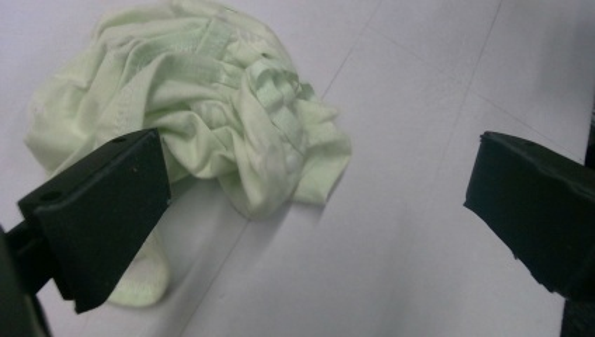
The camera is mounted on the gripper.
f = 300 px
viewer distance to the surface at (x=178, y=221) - 15.7 cm
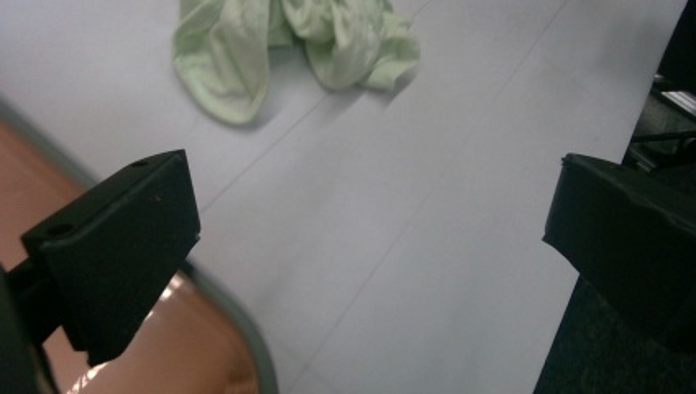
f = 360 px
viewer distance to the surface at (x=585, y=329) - 20.9 cm
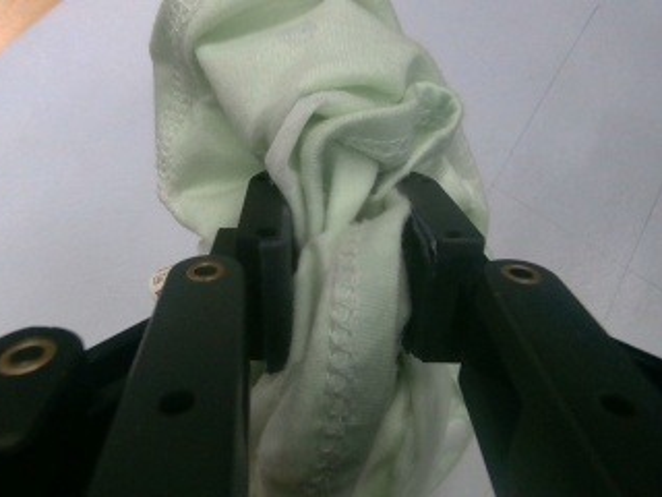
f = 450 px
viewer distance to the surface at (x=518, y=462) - 6.5 cm
